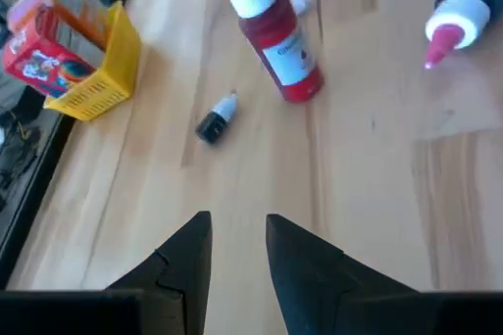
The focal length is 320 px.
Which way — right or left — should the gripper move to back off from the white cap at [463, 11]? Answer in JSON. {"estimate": "left"}
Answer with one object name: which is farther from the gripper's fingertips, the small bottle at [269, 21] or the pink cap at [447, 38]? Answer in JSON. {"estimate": "pink cap"}
